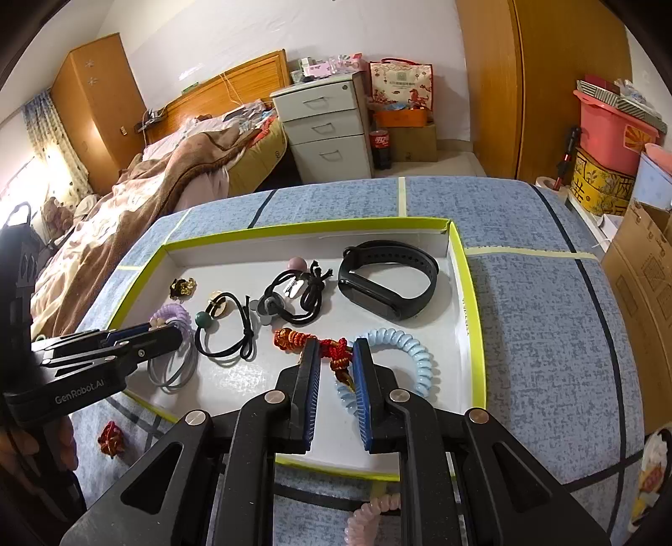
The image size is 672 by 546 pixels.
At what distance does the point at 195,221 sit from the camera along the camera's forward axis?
0.316 m

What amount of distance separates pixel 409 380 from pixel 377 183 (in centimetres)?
20.7

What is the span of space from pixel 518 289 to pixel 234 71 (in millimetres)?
1868

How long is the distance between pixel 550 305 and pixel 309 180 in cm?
134.7

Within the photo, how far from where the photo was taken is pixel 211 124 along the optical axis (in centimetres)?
124.3

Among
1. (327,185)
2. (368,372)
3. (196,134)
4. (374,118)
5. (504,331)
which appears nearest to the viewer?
(368,372)

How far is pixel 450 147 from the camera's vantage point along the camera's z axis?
4.493 ft

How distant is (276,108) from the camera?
1008 millimetres

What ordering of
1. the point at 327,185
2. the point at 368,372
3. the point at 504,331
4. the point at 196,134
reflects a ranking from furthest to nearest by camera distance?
the point at 196,134 → the point at 327,185 → the point at 504,331 → the point at 368,372

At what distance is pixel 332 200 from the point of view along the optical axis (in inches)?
9.96

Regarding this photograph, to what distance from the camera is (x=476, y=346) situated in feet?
0.336

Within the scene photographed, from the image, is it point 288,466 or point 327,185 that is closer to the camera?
point 288,466

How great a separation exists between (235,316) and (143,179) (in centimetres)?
140.6

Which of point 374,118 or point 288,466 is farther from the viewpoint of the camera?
point 374,118

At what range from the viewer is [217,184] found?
777mm

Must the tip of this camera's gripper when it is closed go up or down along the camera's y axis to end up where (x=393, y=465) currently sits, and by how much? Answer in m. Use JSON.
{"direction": "down", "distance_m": 0.052}

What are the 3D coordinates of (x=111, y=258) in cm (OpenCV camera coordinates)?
(-56.1, -6.0, 47.1)

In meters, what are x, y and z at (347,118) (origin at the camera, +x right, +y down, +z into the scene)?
(0.063, -0.752, 1.014)

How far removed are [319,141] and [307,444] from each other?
1.297 m

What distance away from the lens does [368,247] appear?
175 mm

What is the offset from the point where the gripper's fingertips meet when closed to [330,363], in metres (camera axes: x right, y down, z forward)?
(-0.003, 0.006, 0.001)

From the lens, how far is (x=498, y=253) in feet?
0.544

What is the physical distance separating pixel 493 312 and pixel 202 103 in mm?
2065

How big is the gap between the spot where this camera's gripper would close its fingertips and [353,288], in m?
0.044

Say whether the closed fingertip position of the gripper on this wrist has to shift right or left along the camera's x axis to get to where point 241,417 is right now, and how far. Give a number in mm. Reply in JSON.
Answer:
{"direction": "left", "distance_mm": 29}

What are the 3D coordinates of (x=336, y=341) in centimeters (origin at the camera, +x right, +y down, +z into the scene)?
(0.1, 3.2, 13.9)

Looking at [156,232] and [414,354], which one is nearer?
[414,354]
